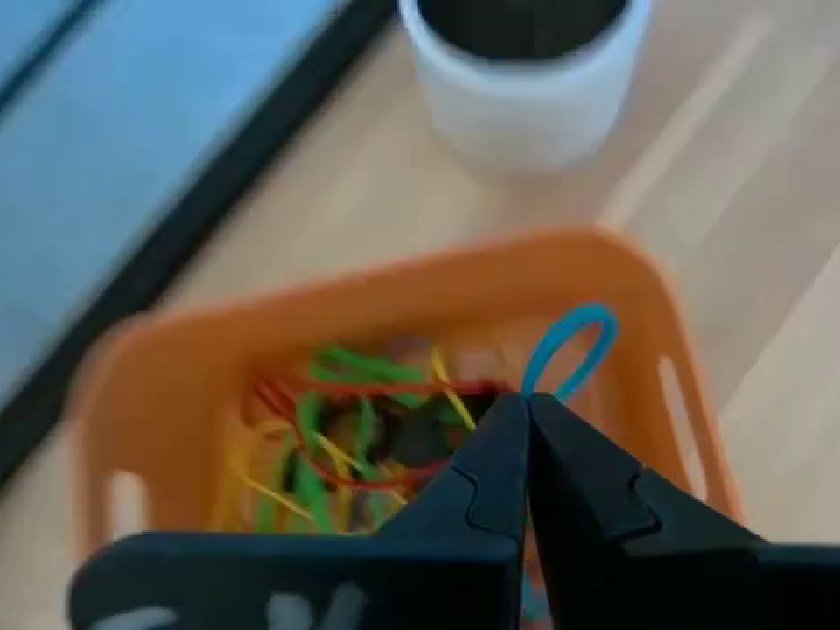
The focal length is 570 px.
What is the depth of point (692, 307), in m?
0.252
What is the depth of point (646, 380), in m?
0.209
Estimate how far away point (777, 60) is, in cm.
27.0
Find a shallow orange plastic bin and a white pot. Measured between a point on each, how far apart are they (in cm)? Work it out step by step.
Shallow orange plastic bin: pixel (167, 370), depth ≈ 21.2 cm
White pot: pixel (525, 114), depth ≈ 22.2 cm
Gap across the image ≈ 16.9 cm
Depth gap = 22.2 - 21.2 = 1.0 cm
Straight-line distance = √(gap across the image² + depth gap²) = √(16.9² + 1.0²) = 16.9 cm
